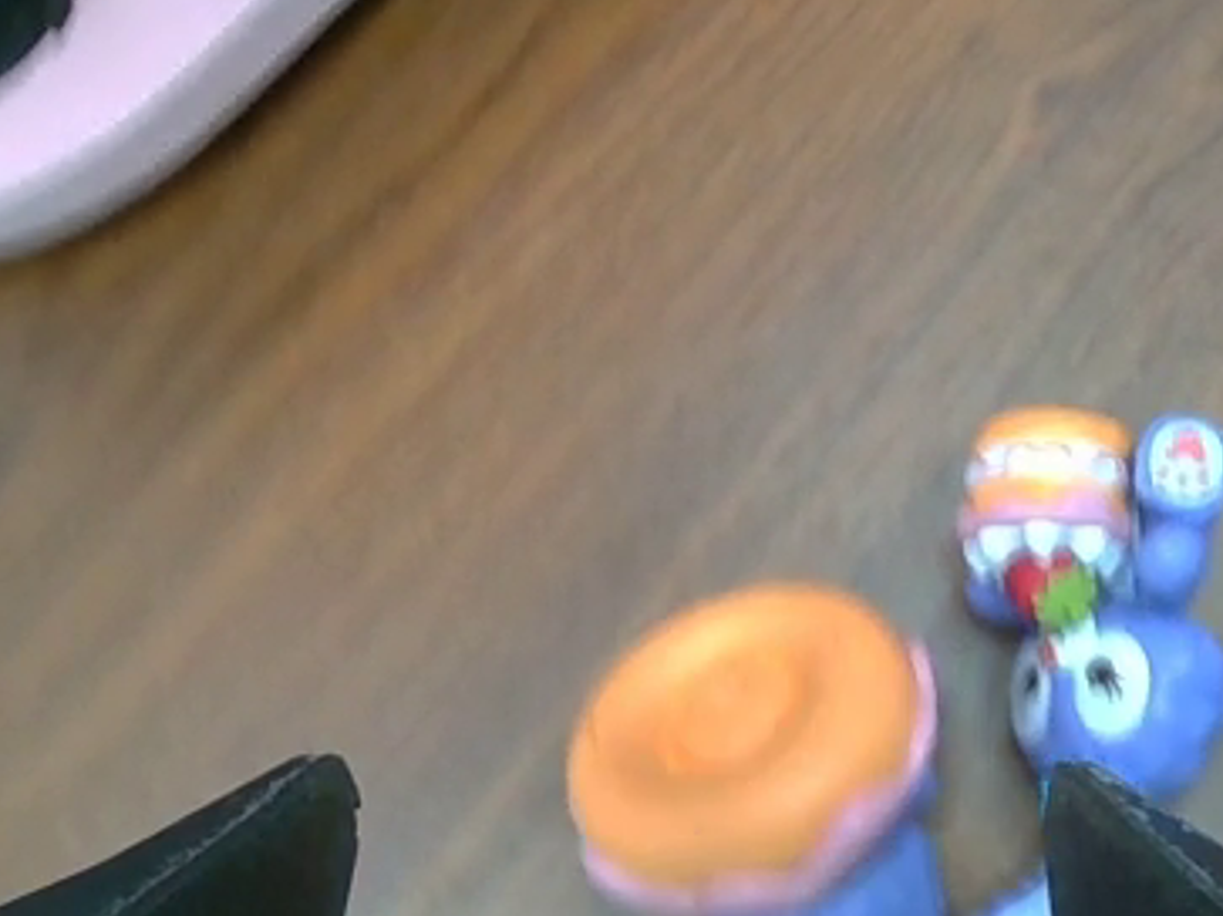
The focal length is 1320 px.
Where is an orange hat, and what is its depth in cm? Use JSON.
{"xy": [753, 749], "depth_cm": 19.5}
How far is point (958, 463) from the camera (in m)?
0.23
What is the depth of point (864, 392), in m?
0.24
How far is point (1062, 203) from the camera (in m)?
0.24
